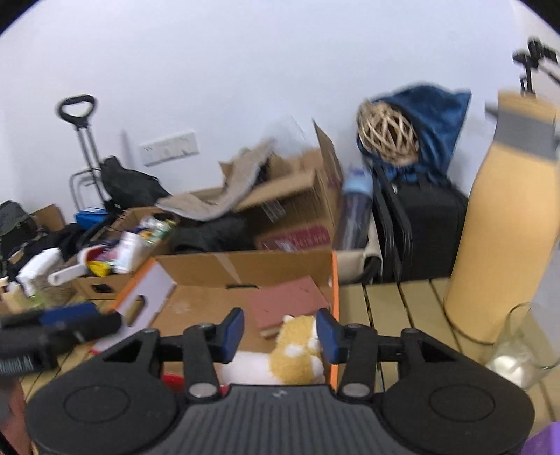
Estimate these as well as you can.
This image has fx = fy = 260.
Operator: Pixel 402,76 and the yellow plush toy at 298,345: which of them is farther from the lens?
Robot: It's pixel 402,76.
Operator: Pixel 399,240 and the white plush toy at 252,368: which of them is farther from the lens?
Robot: It's pixel 399,240.
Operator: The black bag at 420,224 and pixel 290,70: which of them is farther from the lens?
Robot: It's pixel 290,70.
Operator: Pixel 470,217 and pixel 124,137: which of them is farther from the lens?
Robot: It's pixel 124,137.
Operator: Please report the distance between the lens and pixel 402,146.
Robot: Approximately 63.1 cm.
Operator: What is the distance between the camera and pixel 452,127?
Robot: About 54.6 cm.
